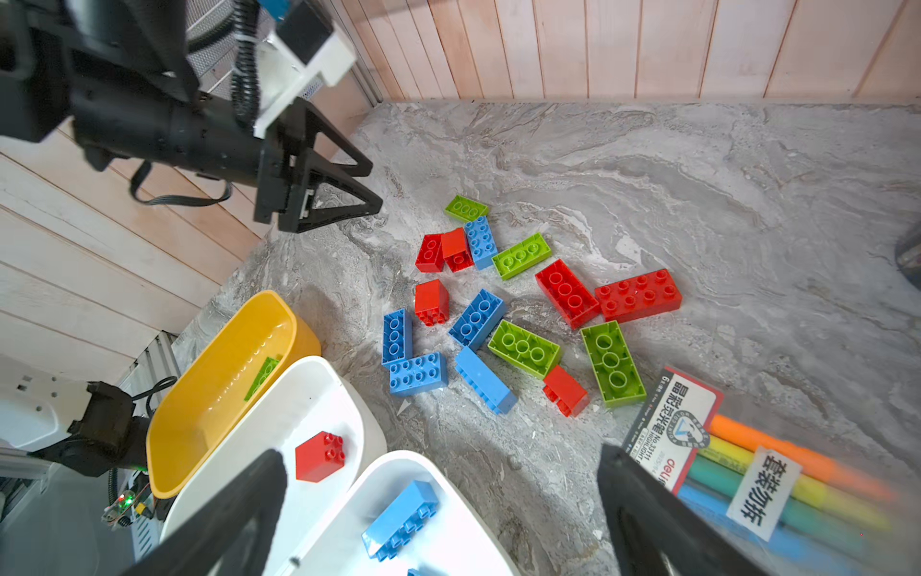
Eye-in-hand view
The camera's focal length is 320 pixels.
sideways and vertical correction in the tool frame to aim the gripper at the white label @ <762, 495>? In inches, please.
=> Right by 8.2 in / down by 4.6 in
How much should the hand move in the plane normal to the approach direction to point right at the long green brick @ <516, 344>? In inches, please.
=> Right by 3.2 in / down by 4.4 in
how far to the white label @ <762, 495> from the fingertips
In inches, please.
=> Approx. 9.8 in
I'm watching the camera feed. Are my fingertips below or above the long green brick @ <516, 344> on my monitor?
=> Below
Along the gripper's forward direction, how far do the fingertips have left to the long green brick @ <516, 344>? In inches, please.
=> Approx. 7.9 in
